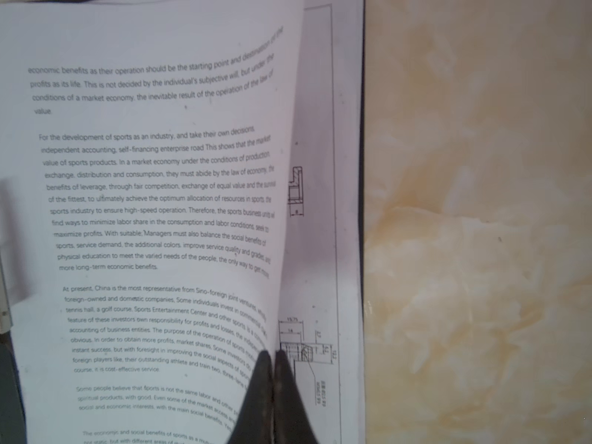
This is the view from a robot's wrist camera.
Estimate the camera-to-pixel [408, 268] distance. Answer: Approximately 14.9 cm.
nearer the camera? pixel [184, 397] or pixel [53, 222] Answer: Pixel [53, 222] sits closer.
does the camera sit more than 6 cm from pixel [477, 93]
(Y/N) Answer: Y.
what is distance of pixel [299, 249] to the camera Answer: Close to 14.4 cm.
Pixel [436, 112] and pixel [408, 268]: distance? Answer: Roughly 8.0 cm in a straight line.
